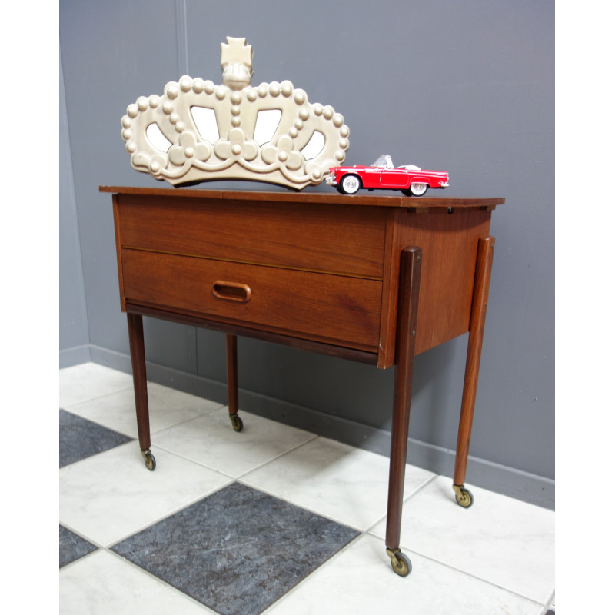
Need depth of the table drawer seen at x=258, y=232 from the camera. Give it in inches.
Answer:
approximately 54.7 in
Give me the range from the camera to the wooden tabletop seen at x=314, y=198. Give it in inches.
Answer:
approximately 51.1 in
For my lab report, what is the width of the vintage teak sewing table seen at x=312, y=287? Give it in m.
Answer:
approximately 0.611 m
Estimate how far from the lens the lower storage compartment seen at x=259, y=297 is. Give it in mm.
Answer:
approximately 1407 mm
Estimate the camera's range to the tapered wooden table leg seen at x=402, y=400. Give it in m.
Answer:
approximately 1.338 m
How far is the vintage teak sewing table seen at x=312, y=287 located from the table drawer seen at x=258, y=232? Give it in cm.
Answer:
approximately 13.3 cm
